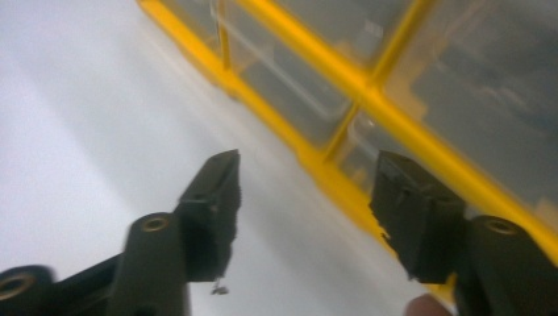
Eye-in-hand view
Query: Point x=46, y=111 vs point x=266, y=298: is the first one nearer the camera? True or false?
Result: False
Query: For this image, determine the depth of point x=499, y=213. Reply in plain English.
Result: 0.13 m or so.
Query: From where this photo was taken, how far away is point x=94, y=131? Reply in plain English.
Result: 0.25 m.
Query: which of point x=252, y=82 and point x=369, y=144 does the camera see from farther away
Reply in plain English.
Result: Point x=252, y=82 is the more distant one.
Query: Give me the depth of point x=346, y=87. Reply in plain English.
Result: I'd say 0.15 m.
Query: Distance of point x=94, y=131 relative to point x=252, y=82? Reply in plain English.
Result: About 0.15 m apart.
